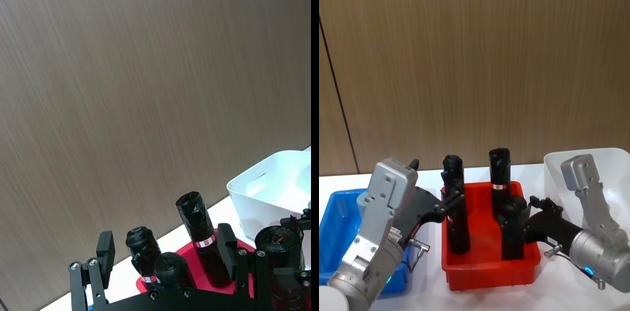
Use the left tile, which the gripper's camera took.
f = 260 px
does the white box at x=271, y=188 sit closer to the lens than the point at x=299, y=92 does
Yes.
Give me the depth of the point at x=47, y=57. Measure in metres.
0.462 metres.
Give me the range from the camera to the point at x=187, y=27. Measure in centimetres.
57.3 centimetres.
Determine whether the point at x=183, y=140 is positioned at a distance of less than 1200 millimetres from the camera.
Yes.
